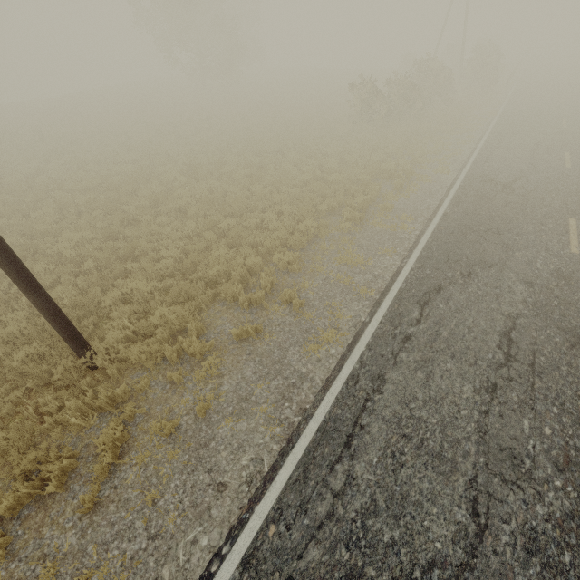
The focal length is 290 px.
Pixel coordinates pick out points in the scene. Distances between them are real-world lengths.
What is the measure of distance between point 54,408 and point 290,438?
4.43 meters

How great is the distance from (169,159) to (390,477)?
16.6 m

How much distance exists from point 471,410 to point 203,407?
461 cm

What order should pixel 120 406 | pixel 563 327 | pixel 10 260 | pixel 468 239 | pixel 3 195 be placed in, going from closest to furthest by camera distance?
pixel 10 260, pixel 120 406, pixel 563 327, pixel 468 239, pixel 3 195

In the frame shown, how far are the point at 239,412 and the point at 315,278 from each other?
4.07 metres

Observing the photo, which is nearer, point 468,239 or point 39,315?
point 39,315

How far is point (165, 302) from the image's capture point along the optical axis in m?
7.45

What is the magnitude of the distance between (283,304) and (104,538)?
5101 mm

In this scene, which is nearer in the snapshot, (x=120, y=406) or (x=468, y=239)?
(x=120, y=406)

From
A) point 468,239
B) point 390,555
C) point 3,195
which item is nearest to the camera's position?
point 390,555

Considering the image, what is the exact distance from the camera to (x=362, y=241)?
9273mm

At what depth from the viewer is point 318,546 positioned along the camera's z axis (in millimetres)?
3678

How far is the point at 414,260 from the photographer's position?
814 centimetres

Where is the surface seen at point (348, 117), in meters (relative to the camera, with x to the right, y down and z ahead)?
(3.97, -11.73, 19.70)

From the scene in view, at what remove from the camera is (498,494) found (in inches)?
156

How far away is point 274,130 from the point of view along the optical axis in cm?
1978

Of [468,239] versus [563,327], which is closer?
[563,327]

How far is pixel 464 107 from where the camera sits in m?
21.3

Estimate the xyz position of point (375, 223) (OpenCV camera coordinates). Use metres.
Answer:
(2.94, -2.28, 9.95)

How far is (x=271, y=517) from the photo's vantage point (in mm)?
3953

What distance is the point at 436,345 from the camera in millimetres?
5875

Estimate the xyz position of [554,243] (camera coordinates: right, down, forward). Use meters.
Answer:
(7.53, -1.33, 8.27)
